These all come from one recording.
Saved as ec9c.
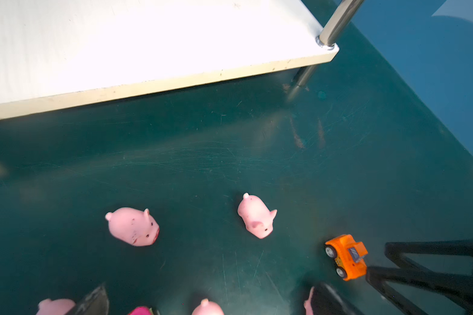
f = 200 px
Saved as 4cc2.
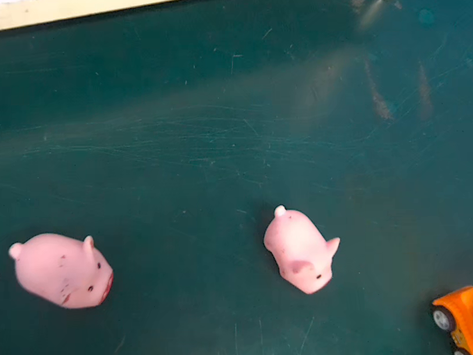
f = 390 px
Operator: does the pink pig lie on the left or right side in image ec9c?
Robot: left
